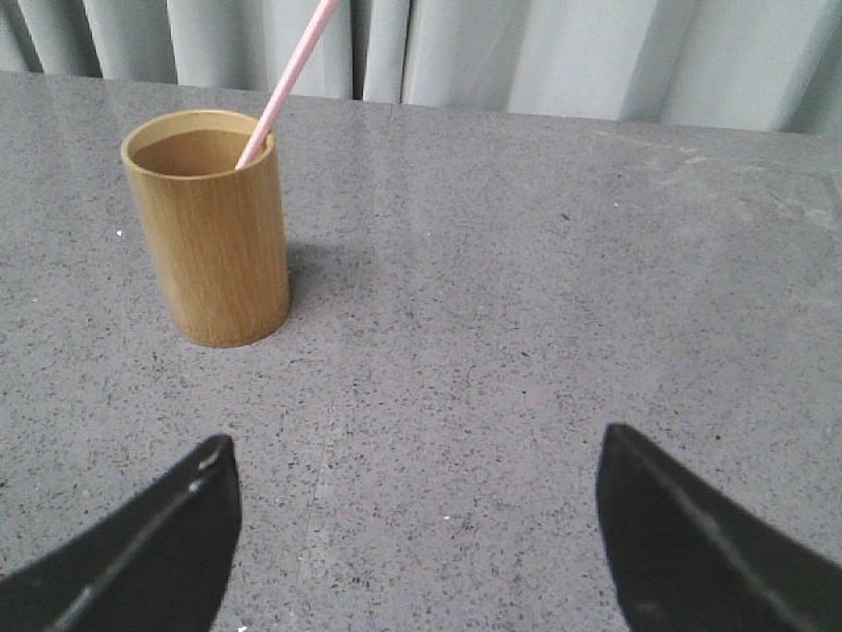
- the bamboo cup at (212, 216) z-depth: 0.351 m
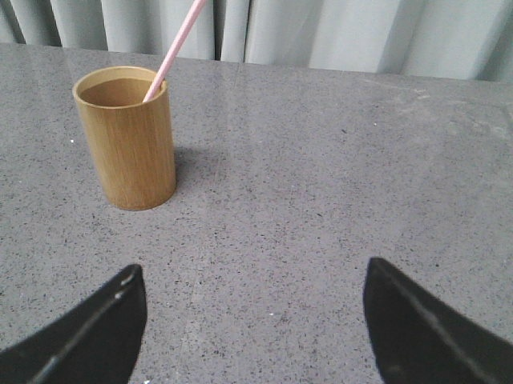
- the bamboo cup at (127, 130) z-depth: 0.348 m
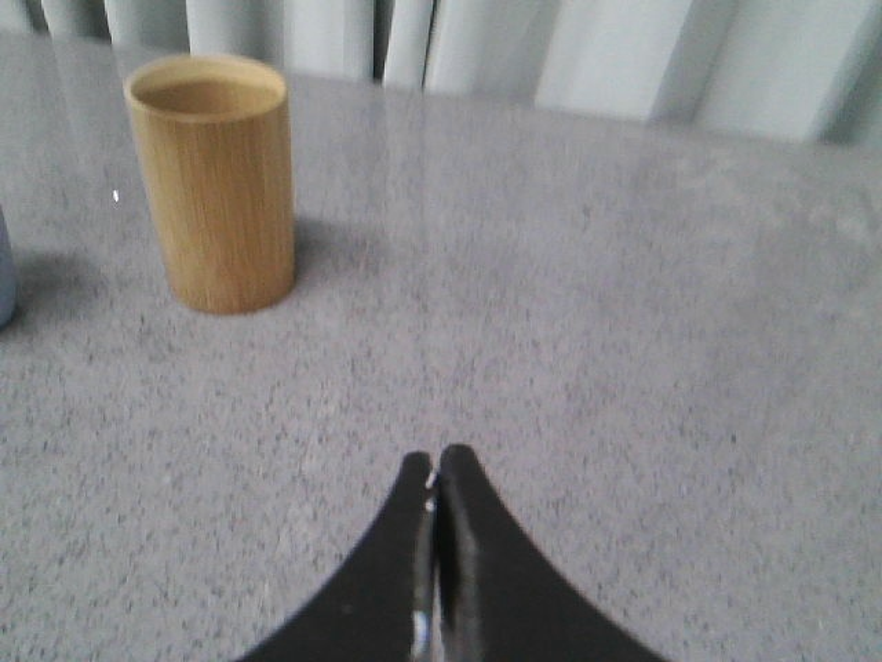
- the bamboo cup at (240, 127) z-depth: 0.342 m
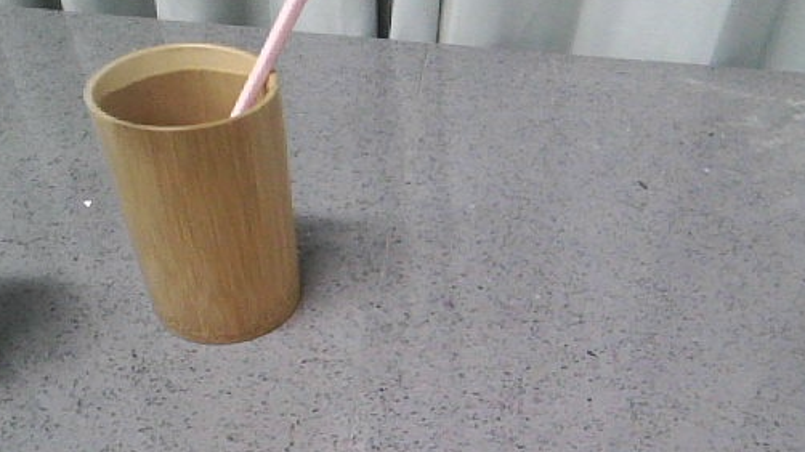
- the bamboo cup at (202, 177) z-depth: 0.341 m
